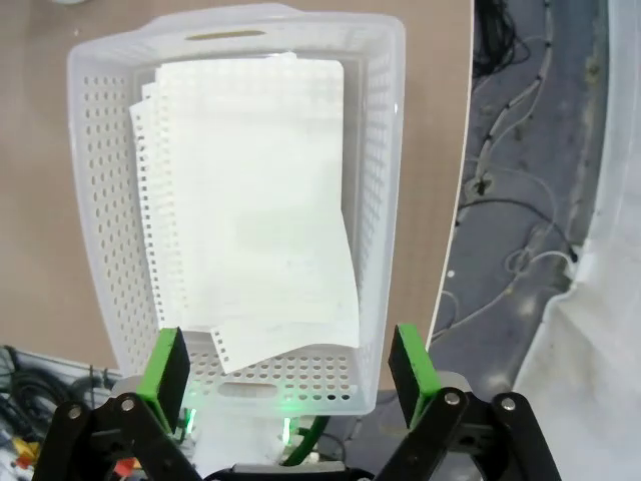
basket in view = Yes
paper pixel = (261, 200)
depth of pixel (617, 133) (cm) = 96.8
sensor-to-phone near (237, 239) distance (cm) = Phone not visible
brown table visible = Yes
